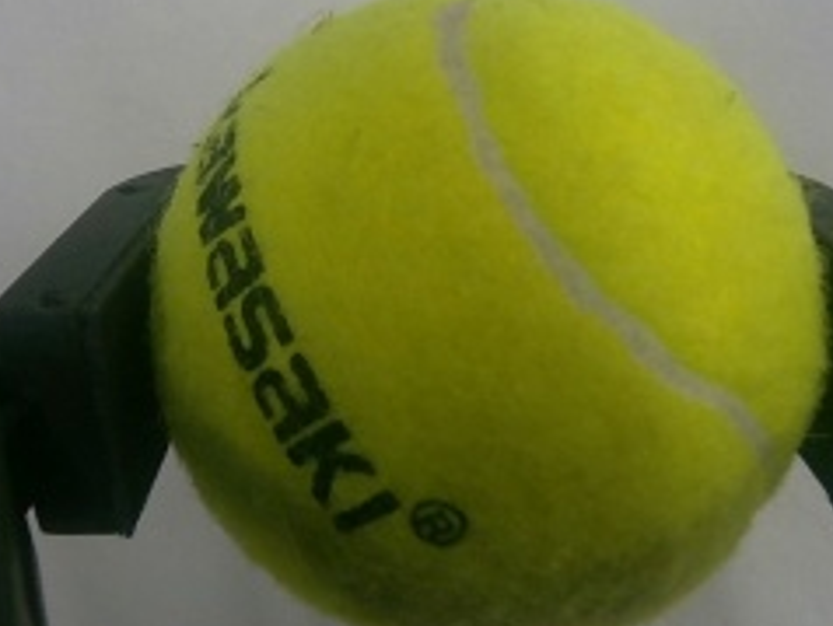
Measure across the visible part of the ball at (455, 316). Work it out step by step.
Actual size ~ 6.5 cm
Endpoints: (155, 316), (820, 316)
Size in the image = 820 - 155 = 665 px
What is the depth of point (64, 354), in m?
0.071
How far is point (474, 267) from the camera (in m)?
0.062
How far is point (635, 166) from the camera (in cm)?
6.5
